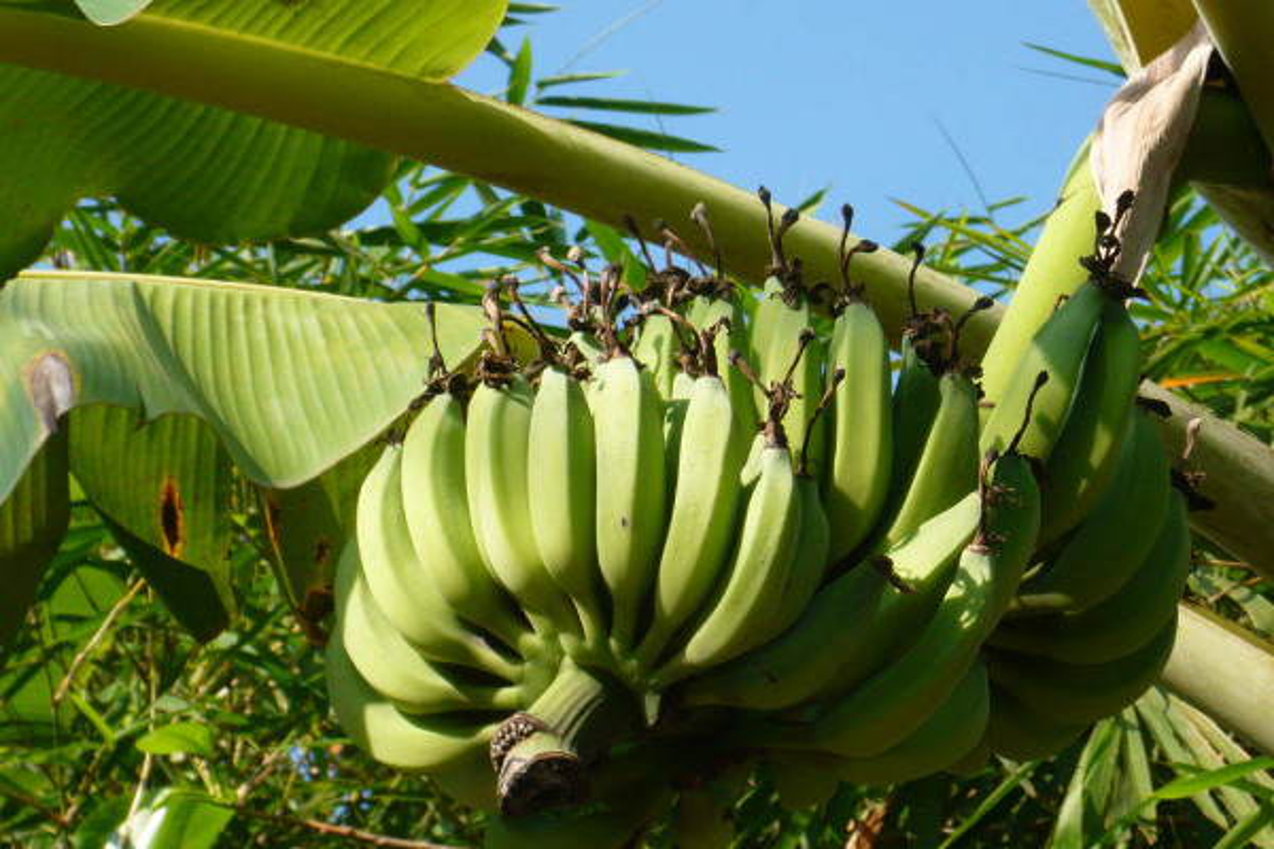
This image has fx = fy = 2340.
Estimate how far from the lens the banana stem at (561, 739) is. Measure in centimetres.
Around 94.6 centimeters.
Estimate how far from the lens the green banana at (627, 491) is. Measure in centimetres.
Around 98.9 centimeters.
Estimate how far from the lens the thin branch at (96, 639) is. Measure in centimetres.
Around 172.5 centimeters.
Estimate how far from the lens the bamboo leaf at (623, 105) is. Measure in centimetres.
Around 187.2 centimeters.
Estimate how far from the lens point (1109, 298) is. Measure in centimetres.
Around 108.5 centimeters.
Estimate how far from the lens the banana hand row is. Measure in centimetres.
Around 96.9 centimeters.
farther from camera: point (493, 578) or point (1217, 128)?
Point (1217, 128).
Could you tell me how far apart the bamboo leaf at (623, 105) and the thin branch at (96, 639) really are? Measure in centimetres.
Around 58.6 centimeters.
